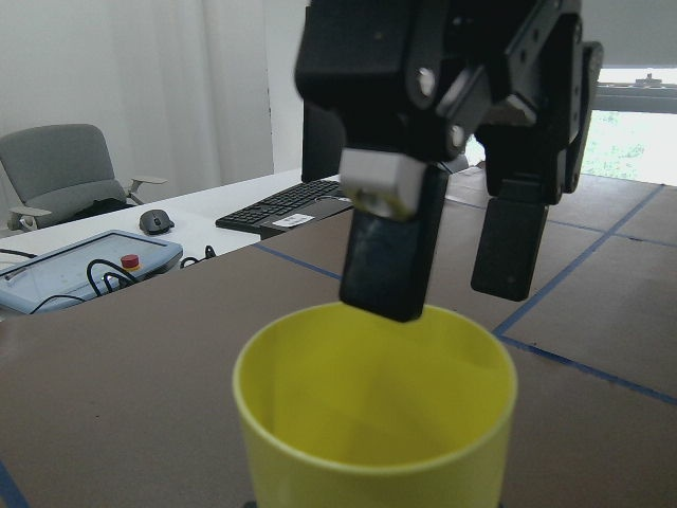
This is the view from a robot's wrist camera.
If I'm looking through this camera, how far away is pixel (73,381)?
approximately 44 cm
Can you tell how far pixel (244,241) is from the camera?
approximately 104 cm
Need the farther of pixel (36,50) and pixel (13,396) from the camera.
pixel (36,50)
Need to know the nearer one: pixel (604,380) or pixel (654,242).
pixel (604,380)
